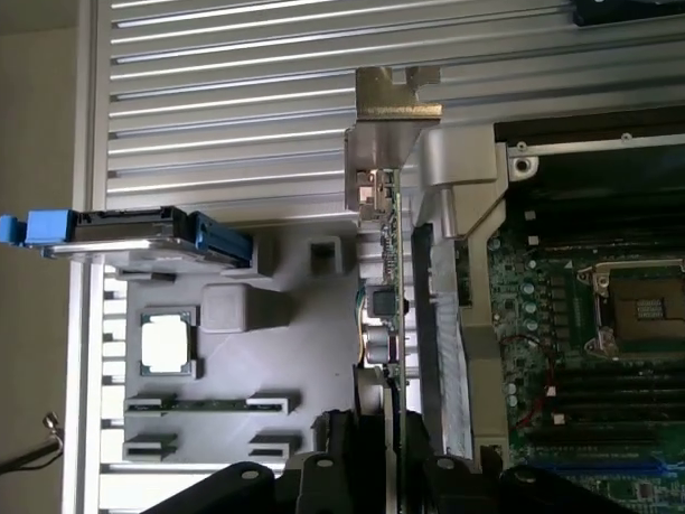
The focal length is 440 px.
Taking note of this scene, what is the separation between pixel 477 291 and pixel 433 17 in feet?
1.019

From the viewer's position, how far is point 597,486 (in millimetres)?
334

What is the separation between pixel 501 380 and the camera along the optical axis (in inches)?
8.22

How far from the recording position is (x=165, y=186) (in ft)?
1.416

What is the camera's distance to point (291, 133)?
0.421 metres

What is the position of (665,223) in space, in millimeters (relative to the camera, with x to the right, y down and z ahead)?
(257, -27, 349)

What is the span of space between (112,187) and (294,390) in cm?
27.1

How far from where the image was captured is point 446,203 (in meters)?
0.231

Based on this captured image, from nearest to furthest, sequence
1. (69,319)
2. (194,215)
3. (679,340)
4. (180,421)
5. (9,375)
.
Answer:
1. (194,215)
2. (679,340)
3. (180,421)
4. (69,319)
5. (9,375)

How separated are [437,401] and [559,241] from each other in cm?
16.3

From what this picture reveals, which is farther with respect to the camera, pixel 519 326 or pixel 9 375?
pixel 9 375

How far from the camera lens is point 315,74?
42.5cm

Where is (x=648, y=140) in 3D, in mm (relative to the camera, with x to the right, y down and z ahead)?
(151, -57, 216)

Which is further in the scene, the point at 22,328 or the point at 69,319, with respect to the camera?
the point at 22,328

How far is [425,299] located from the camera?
0.367 metres

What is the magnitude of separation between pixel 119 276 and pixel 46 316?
1197 mm

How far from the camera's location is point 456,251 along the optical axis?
0.773 ft

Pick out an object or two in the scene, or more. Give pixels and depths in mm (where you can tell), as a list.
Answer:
- square chip [167, 345]: 386 mm
- gpu [392, 255]
